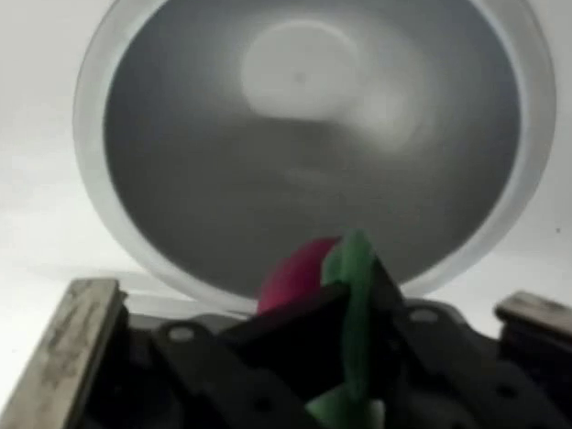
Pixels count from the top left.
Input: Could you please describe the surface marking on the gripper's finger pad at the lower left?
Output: The pale pad has uneven, darker brownish smudges and streaks on it.
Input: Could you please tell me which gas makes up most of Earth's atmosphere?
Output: Nitrogen.
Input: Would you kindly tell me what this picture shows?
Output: A dark gripper holds a pinkish-red object with a green part in front of a round grey bowl with a pale rim, on a white surface.
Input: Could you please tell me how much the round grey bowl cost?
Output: The photo can't tell us that.
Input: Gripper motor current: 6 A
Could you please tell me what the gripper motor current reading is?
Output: The gripper motor current reading is 6 A.
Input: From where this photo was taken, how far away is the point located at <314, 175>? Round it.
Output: Close to 10 inches.
